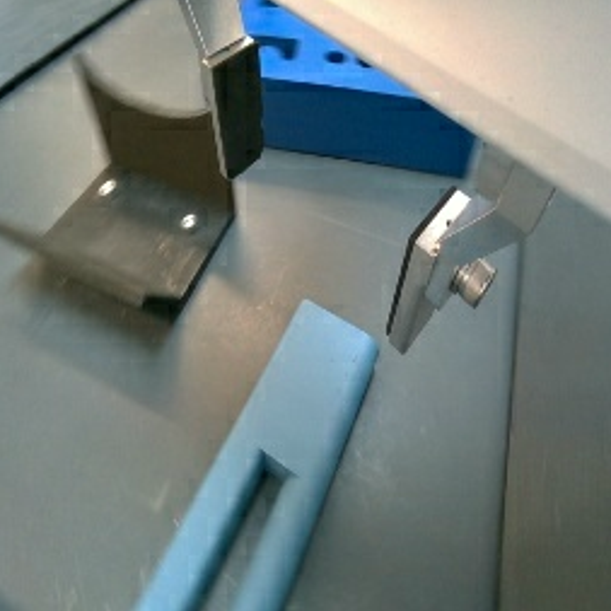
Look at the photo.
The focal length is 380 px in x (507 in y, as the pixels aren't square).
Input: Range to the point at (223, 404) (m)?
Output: 0.218 metres, roughly.
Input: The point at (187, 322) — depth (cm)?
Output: I'd say 24.5 centimetres.
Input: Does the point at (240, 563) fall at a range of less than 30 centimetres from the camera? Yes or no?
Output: yes
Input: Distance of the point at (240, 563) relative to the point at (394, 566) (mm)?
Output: Estimated: 74 millimetres.
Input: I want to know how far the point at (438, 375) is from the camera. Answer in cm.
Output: Roughly 23.1 centimetres.
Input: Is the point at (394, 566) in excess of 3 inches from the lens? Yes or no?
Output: yes
